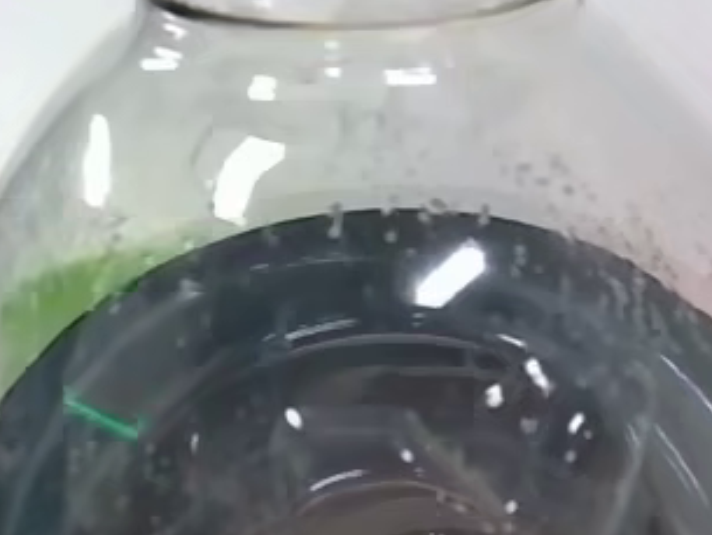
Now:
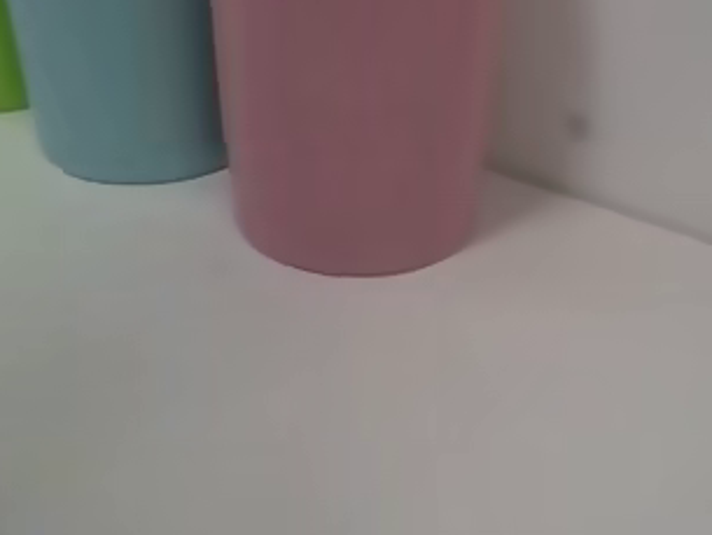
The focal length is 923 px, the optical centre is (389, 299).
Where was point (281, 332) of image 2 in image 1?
out of view
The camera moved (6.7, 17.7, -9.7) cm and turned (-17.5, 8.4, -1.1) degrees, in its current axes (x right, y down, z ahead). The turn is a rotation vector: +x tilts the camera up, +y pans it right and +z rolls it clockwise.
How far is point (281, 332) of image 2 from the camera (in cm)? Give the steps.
Same point in image 1: out of view, so can't triangulate
Depth ≈ 46.3 cm
